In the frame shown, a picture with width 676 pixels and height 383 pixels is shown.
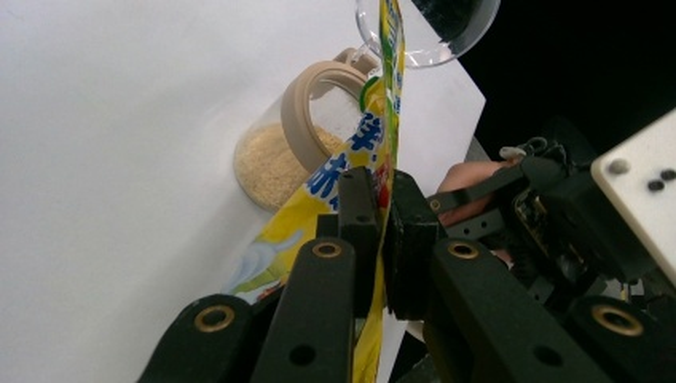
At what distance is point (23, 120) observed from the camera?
18.8 cm

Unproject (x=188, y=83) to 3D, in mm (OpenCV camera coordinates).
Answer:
(-109, -79, 252)

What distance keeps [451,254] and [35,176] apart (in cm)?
21.9

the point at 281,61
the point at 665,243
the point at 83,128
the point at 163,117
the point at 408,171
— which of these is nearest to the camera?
the point at 665,243

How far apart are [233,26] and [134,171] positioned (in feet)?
0.499

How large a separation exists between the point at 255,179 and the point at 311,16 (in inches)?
7.77

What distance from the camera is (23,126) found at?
0.616ft

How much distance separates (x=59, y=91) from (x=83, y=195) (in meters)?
0.064

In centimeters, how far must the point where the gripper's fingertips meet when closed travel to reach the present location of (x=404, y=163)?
27.3

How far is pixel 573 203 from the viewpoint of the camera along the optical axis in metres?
0.139

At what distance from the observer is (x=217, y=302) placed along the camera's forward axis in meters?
0.061

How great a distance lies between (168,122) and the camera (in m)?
0.236

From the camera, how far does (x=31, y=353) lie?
0.166m

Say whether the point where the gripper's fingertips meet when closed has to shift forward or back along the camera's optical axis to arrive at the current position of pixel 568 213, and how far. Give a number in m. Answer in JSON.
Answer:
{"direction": "forward", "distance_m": 0.034}

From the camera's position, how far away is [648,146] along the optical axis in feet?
0.402

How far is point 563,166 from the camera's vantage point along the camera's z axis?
0.178m

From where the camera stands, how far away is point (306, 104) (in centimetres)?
19.3

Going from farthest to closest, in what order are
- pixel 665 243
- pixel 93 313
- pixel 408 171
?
1. pixel 408 171
2. pixel 93 313
3. pixel 665 243

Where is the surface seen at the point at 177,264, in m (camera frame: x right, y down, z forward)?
(-0.100, 0.045, 0.215)

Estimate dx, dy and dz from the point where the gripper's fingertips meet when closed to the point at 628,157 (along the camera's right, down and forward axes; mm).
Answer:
(94, -14, 11)

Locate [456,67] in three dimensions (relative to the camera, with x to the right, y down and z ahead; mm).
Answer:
(172, -180, 501)

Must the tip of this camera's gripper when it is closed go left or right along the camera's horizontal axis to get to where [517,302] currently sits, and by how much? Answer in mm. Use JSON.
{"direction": "right", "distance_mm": 21}

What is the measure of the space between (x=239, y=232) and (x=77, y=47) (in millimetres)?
154

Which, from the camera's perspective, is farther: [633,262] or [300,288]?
[633,262]

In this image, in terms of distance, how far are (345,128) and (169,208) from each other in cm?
12.8

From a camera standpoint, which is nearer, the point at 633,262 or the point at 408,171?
the point at 633,262

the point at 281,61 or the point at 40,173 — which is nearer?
the point at 40,173
